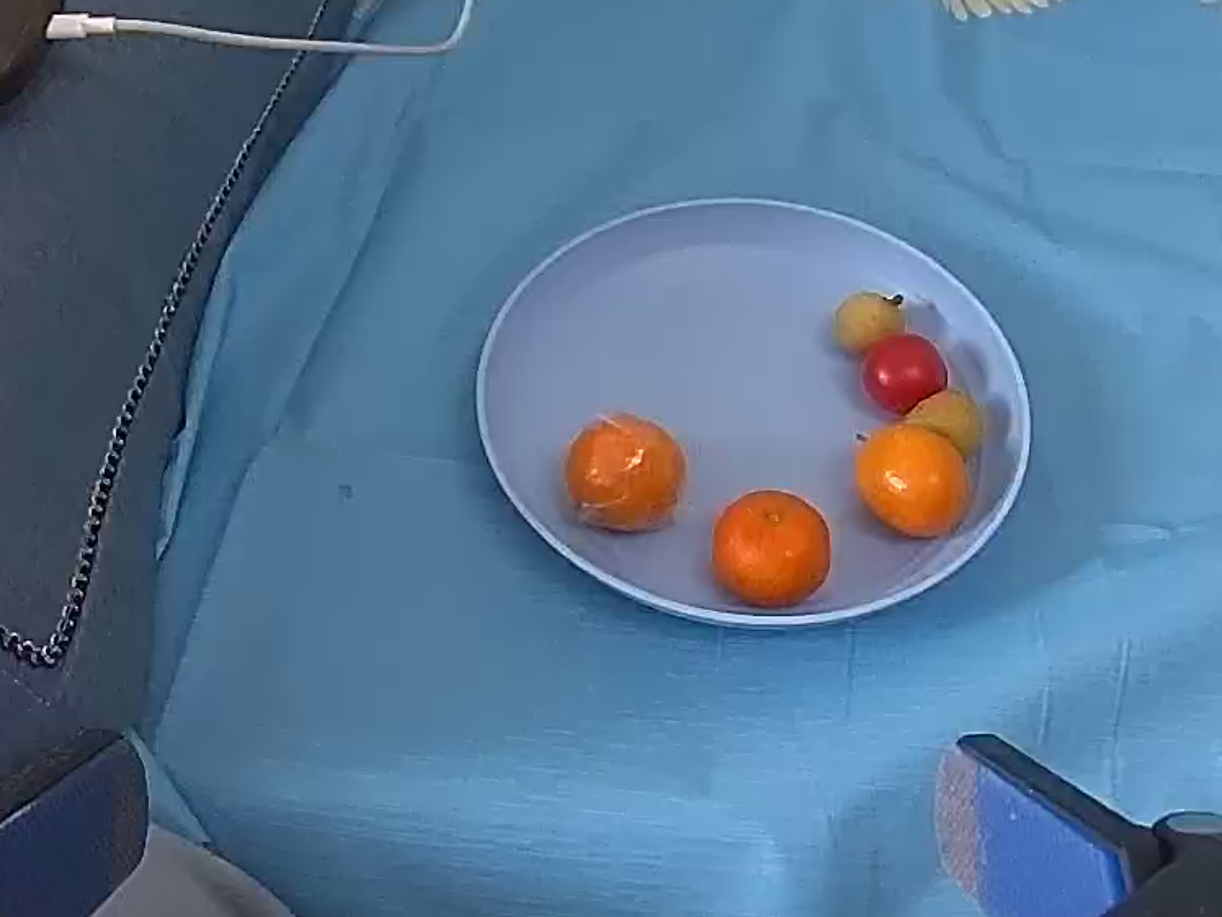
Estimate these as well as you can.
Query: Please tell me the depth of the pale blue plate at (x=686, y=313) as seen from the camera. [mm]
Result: Roughly 468 mm.
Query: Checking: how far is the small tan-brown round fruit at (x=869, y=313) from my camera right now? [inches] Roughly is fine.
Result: It's about 18 in away.
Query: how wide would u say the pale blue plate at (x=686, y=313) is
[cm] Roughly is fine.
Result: My estimate is 20 cm.
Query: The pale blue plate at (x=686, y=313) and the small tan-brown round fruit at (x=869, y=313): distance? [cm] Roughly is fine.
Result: I get 7 cm.
